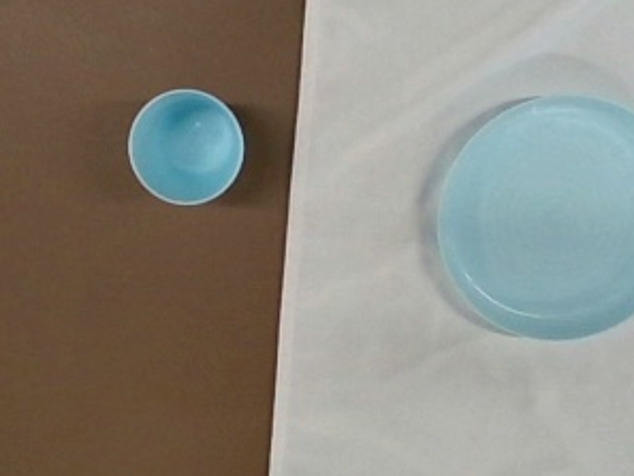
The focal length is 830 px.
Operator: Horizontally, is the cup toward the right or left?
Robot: left
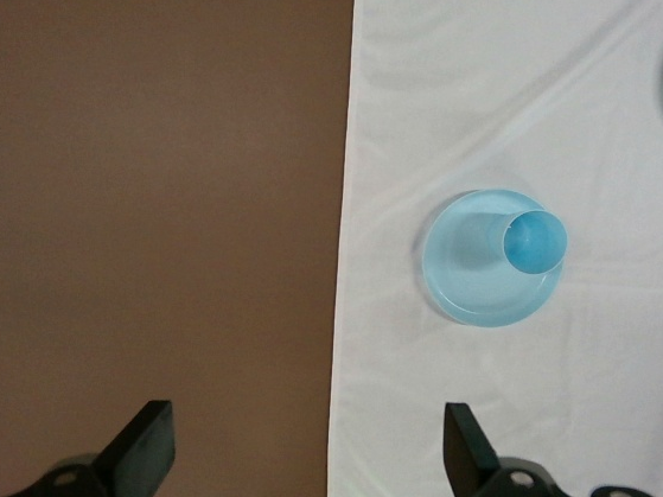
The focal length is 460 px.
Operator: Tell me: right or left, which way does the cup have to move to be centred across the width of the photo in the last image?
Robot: left
